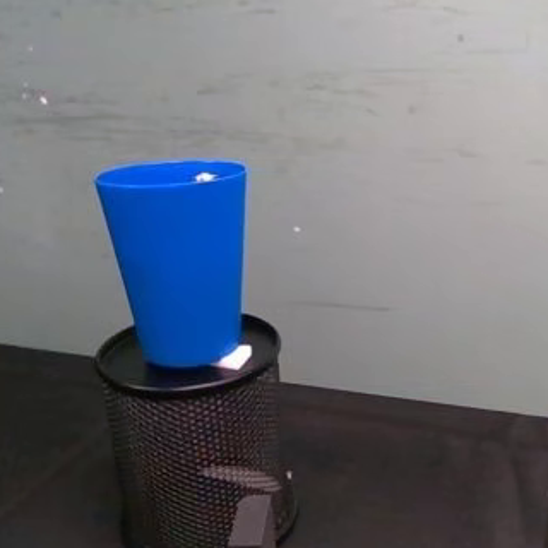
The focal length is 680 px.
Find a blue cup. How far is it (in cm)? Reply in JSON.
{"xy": [173, 216], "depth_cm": 26.0}
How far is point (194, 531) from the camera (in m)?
0.302
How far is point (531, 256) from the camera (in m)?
0.724
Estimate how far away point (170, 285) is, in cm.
27.3
